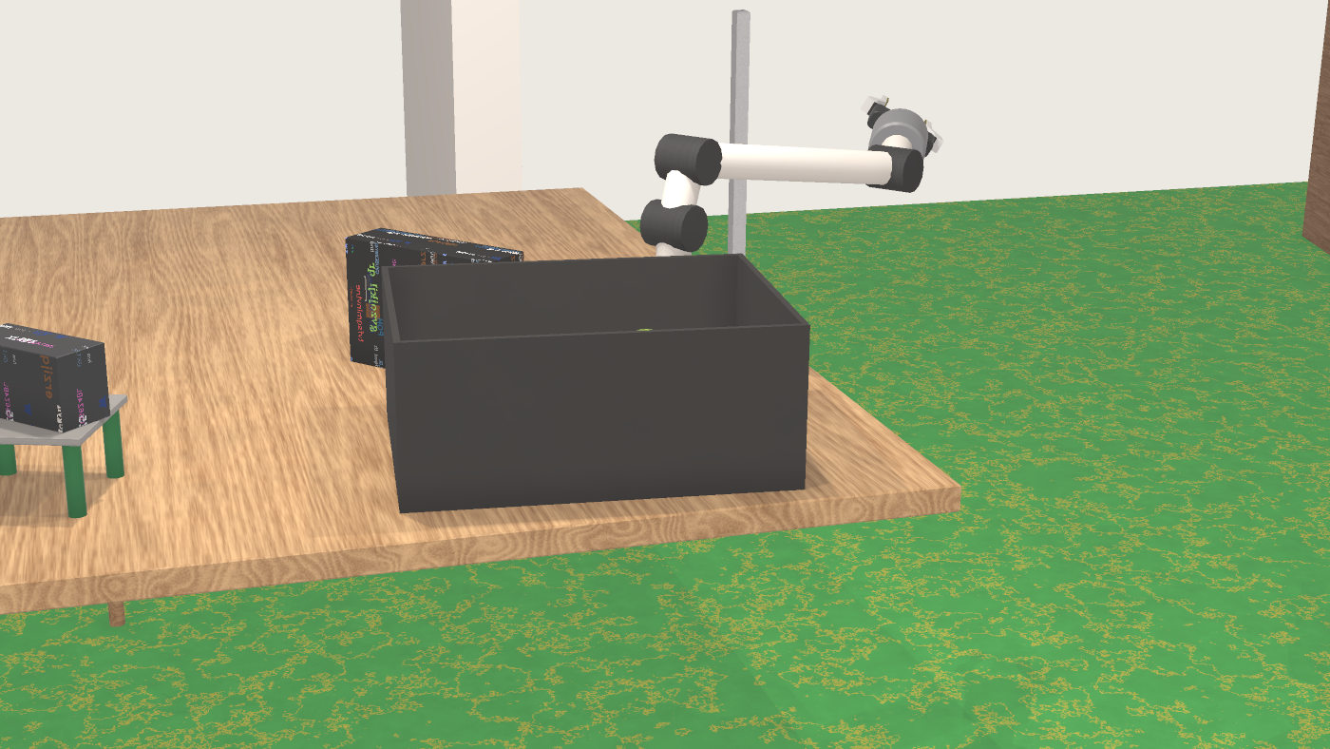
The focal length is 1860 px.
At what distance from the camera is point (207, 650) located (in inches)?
130.32

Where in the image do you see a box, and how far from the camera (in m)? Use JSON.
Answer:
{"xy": [51, 378], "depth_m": 1.736}

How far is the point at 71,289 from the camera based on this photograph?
2.576 metres

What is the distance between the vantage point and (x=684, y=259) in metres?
2.066

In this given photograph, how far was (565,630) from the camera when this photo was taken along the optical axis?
3.401 metres

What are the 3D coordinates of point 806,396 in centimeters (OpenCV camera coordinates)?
(13.8, 2.2, 182.2)

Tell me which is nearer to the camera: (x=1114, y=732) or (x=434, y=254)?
(x=434, y=254)

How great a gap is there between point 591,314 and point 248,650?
1.517m

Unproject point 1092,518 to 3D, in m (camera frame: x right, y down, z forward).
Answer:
(0.909, 0.306, 3.952)

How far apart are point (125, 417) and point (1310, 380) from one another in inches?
144.34

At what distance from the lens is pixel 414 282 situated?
6.621 feet

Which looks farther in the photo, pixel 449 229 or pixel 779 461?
pixel 449 229

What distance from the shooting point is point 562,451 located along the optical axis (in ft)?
5.883

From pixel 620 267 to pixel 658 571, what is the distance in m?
1.686

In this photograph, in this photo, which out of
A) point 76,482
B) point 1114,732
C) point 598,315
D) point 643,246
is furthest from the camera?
point 1114,732

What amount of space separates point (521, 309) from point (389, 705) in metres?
1.273

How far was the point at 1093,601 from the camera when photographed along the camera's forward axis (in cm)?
354.4

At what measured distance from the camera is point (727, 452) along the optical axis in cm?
182.5
